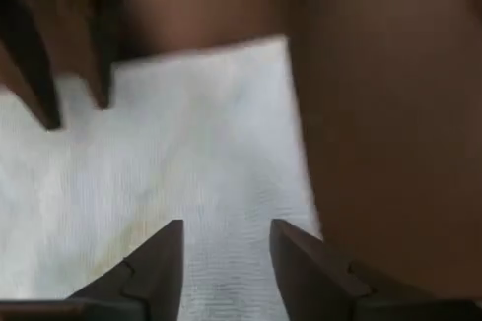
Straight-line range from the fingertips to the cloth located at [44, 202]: four inches.
